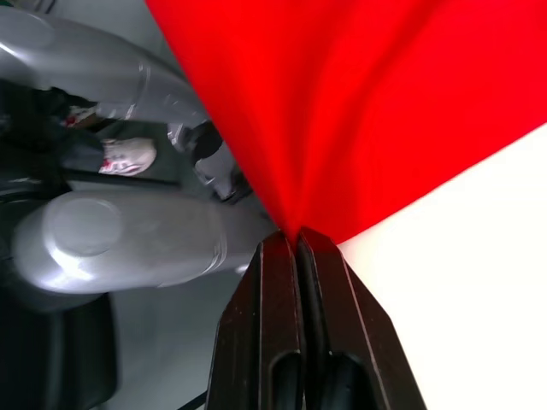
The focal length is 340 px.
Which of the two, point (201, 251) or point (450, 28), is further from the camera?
point (201, 251)

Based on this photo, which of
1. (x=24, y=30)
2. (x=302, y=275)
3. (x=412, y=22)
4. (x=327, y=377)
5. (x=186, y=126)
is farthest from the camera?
(x=186, y=126)

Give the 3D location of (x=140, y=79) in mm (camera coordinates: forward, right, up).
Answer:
(455, -181, 169)

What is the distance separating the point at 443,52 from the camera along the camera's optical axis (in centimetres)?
13.7

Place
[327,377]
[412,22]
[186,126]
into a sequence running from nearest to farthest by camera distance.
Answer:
1. [327,377]
2. [412,22]
3. [186,126]

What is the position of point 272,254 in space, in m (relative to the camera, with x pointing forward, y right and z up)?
(0.073, 0.000, -0.011)

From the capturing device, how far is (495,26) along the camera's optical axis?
140 millimetres

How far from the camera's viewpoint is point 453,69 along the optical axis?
13.7 cm

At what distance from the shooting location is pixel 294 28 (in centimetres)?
12.2

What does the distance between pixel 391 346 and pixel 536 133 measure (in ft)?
0.37

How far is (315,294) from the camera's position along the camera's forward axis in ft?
0.22

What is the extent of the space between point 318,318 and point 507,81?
0.14m

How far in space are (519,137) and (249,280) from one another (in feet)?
0.44

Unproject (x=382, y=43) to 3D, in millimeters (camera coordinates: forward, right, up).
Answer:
(130, 43, 63)

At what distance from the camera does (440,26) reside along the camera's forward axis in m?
0.14

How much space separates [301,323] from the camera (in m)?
0.06

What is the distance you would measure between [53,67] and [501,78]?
41.3 centimetres

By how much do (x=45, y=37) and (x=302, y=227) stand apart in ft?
1.36

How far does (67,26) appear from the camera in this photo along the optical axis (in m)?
0.39

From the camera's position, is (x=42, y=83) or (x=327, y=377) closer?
(x=327, y=377)

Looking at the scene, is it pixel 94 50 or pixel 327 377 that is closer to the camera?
pixel 327 377

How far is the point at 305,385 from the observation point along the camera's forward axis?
62 mm
